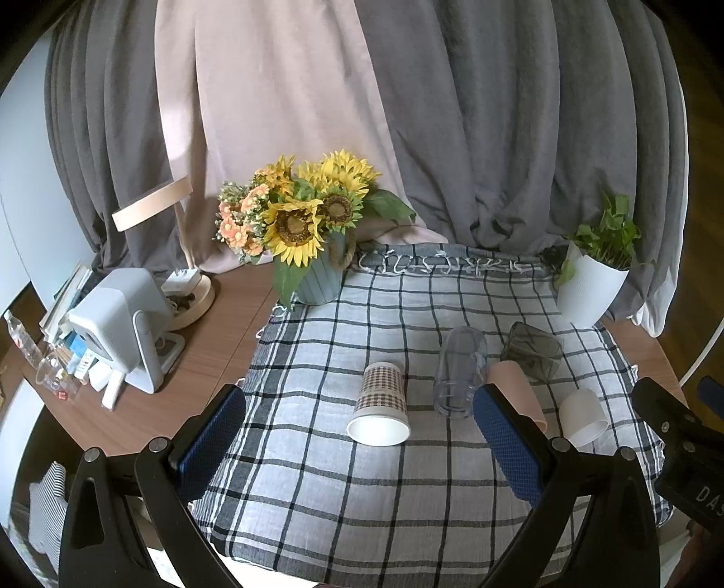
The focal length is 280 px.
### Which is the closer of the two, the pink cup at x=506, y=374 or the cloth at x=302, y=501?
The cloth sits closer.

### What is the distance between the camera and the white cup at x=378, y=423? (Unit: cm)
Depth: 29.1 cm.

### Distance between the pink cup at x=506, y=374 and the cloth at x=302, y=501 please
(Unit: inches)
Estimated: 11.9 in.

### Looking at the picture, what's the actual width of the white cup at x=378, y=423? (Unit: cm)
About 6.1 cm, judging by the image.

